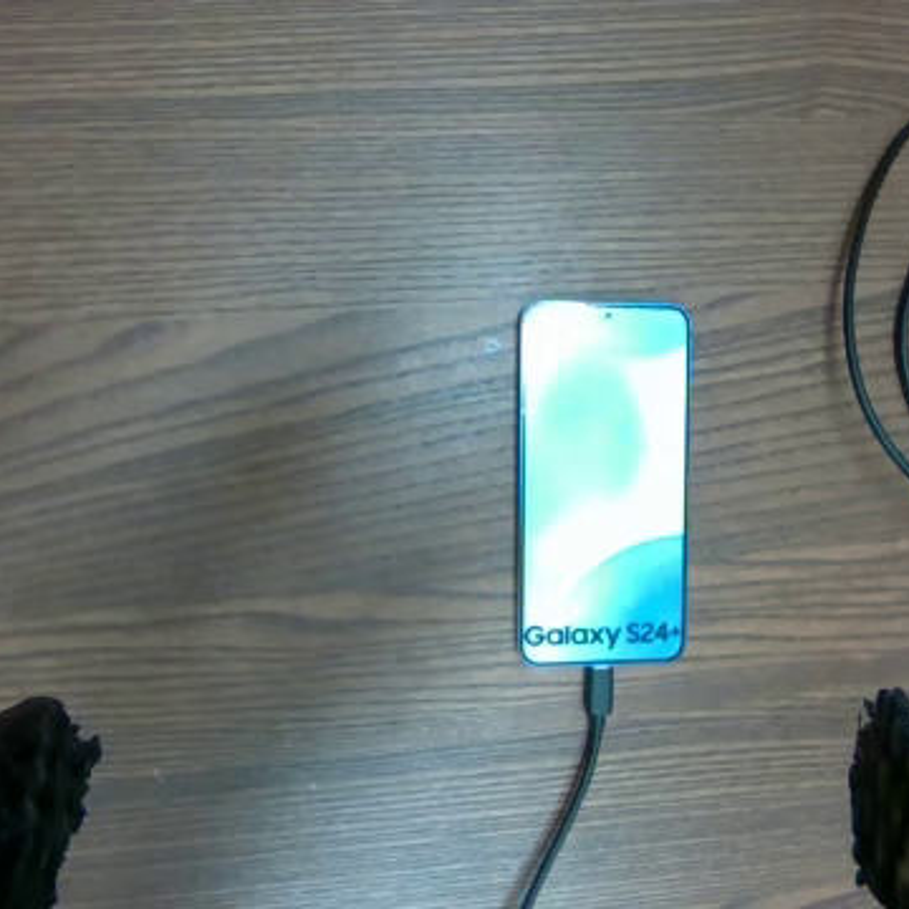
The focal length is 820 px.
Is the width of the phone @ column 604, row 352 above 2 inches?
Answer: Yes
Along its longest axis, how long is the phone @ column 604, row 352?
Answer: Approx. 6.2 inches
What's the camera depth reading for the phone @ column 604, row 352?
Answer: Approx. 14.0 inches
